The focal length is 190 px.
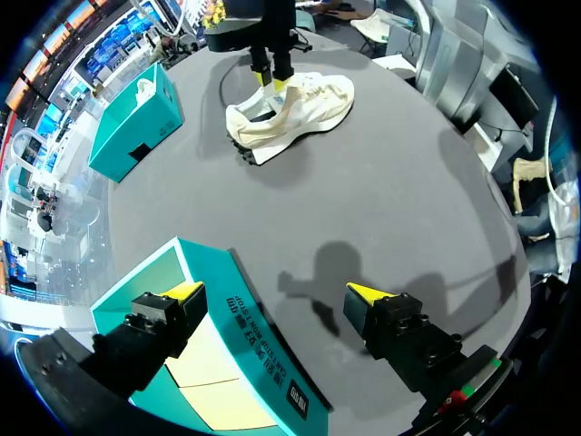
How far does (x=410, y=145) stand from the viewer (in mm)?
317

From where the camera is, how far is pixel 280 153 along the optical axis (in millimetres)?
359

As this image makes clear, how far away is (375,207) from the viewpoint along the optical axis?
300mm

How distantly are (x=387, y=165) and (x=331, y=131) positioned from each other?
0.13 m

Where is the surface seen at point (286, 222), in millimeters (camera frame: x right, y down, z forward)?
(3, 7, 320)

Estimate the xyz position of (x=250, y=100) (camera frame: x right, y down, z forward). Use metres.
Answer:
(-0.063, -0.214, 0.301)

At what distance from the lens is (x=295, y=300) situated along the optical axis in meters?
0.28

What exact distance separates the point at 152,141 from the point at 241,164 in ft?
1.04

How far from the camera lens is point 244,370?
0.477 feet

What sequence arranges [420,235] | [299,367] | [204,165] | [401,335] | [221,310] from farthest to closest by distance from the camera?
[204,165] > [420,235] > [299,367] > [221,310] > [401,335]

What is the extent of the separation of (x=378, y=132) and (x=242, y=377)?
1.492ft

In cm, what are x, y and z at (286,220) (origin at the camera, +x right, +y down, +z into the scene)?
(0.3, 0.4, 32.1)

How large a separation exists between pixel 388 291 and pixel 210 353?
0.33 m

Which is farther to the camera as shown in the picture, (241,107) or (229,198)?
(229,198)

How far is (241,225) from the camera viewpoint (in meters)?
0.33

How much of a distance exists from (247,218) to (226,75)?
505mm

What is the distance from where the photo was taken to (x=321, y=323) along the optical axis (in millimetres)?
266

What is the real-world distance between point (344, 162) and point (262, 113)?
18.3 centimetres

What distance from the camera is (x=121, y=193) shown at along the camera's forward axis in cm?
42.9

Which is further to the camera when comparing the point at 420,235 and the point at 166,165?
the point at 166,165

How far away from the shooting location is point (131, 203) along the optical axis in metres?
0.41

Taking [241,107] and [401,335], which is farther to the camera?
[241,107]

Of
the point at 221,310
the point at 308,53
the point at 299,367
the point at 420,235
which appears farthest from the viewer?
the point at 308,53
